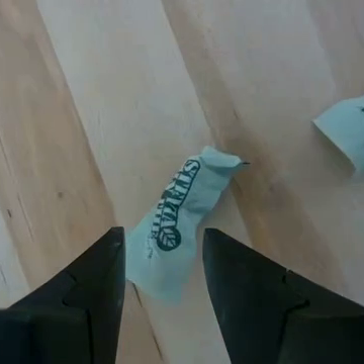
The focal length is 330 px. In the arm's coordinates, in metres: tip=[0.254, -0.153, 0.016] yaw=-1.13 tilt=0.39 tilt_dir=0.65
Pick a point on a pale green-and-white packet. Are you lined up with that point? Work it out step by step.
Pale green-and-white packet: pixel (178, 218)
Spot straight below the gripper: (165, 242)
Offset right in the image ≈ 0.005 m
Offset up in the image ≈ 0.008 m
Image right, in the arm's axes = (cos(yaw), sin(yaw)) = (cos(-1.13), sin(-1.13)) = (0.427, -0.904)
Image up, in the arm's axes = (-sin(yaw), cos(yaw)) = (0.904, 0.427)
Move = offset right × image right + offset up × image up = 0.005 × (0.427, -0.904) + 0.008 × (0.904, 0.427) = (0.009, -0.001) m
New position = tip + move = (0.254, -0.153) + (0.009, -0.001) = (0.263, -0.154) m
Length of the move = √(0.009² + (-0.001)²) = 0.009 m
Lined up (within 0.02 m)? 0.009 < 0.02, so yes
